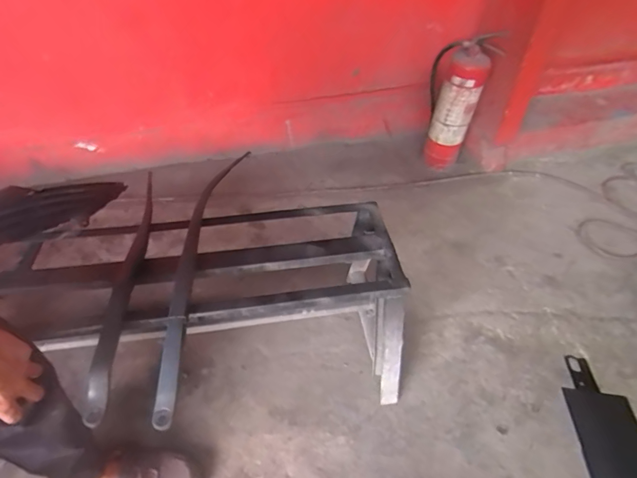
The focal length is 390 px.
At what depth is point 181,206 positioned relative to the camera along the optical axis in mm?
1381

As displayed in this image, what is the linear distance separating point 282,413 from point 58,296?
2.280 feet

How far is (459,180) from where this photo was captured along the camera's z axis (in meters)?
1.484

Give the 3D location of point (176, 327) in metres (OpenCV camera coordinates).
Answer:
(-0.253, 0.158, 0.703)

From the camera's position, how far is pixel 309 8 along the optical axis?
1.288m

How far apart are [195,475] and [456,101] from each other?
4.249 ft

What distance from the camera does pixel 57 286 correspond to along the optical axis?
3.598 ft

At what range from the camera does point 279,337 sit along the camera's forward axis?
107.3 centimetres

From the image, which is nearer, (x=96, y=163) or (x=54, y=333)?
(x=54, y=333)

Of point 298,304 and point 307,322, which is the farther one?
point 307,322

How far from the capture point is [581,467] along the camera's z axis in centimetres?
86.6

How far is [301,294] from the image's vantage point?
30.01 inches

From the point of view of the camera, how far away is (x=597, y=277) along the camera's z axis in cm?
122.8

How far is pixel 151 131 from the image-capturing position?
1.434 metres

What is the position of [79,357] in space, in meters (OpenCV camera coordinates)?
(-0.617, 0.305, 1.020)

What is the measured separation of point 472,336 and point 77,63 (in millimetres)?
1401

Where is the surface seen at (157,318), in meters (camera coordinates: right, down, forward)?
(-0.297, 0.146, 0.729)

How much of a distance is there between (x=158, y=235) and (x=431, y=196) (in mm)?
951

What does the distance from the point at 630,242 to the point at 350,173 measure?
971 millimetres

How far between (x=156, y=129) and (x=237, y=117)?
0.295 metres

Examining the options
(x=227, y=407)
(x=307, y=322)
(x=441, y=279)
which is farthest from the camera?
(x=441, y=279)

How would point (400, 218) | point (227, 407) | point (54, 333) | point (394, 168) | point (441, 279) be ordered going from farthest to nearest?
1. point (394, 168)
2. point (400, 218)
3. point (441, 279)
4. point (227, 407)
5. point (54, 333)
